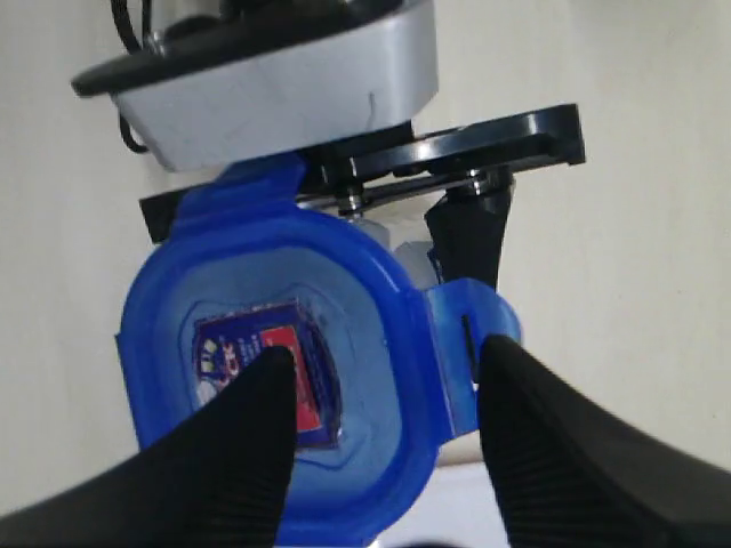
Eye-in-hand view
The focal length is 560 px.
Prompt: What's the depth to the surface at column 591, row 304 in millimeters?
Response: The camera's distance to the surface at column 591, row 304 comes out to 352 mm.

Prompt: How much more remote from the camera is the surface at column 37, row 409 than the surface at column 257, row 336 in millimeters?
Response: From the camera, the surface at column 37, row 409 is more distant than the surface at column 257, row 336 by 152 mm.

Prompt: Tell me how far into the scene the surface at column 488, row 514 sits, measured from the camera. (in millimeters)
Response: The surface at column 488, row 514 has a depth from the camera of 338 mm.

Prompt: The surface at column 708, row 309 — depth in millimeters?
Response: Along the camera's viewing axis, the surface at column 708, row 309 is 368 mm out.

